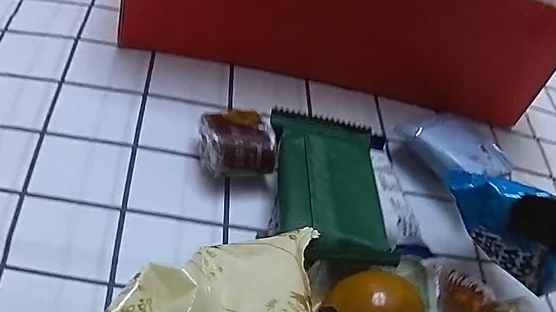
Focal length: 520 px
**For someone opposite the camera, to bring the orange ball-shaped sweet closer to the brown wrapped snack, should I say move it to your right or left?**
Right

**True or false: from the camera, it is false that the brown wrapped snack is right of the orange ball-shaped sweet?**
True

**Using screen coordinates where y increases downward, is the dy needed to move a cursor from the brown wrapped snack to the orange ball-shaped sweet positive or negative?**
Positive

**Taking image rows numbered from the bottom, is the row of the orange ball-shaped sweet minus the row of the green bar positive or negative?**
Negative

